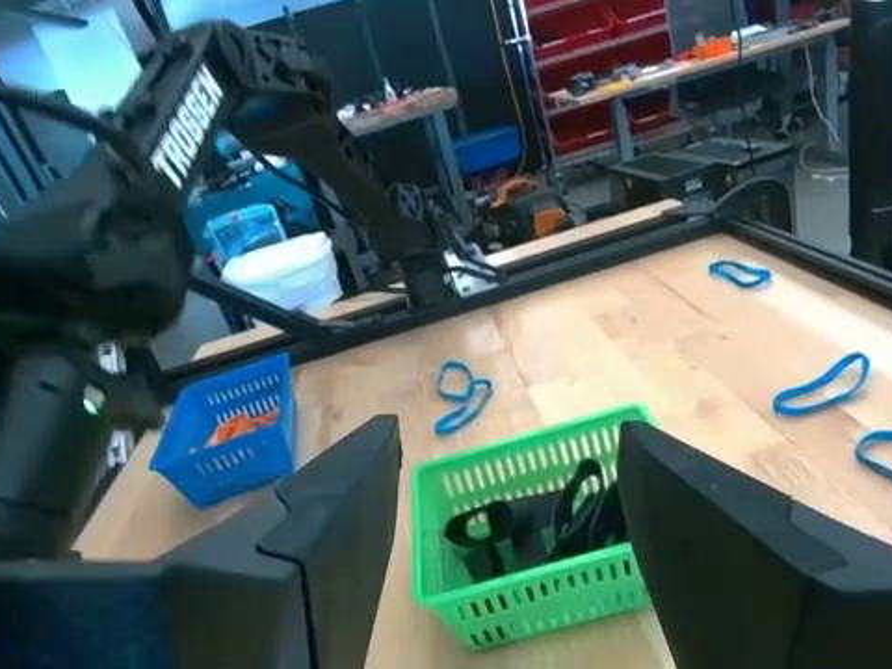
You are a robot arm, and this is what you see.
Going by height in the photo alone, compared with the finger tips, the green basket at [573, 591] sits lower.
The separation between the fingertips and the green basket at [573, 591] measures 223 millimetres.
